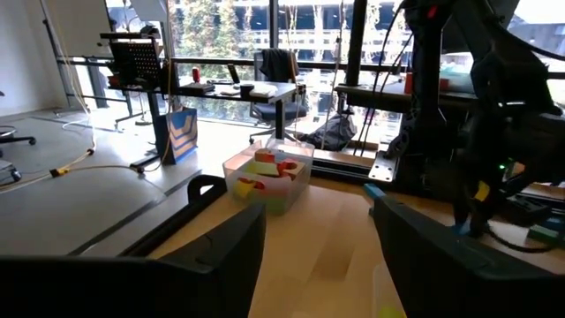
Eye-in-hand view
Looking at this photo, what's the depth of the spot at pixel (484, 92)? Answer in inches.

15.4 inches

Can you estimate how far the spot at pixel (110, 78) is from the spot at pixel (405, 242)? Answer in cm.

281.8 centimetres

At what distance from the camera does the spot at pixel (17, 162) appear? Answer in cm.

281.5 centimetres

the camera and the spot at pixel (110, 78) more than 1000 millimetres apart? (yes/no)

yes

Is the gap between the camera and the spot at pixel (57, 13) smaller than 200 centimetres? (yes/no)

no

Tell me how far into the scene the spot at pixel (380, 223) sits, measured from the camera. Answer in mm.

99 millimetres

